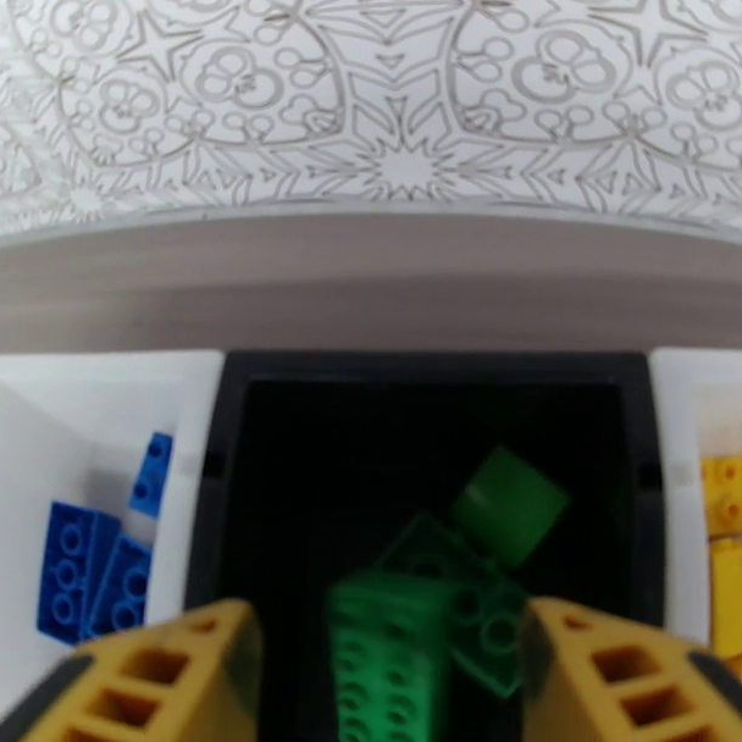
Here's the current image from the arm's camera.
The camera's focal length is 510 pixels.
Panning which way, right or left, would be a mistake if you want the white bin @ (x=70, y=366) centred in the shot?
Answer:
right
If an object at the centre and the white bin @ (x=70, y=366) were listed from left to right, would the white bin @ (x=70, y=366) be listed before or after the centre object?
Answer:
before
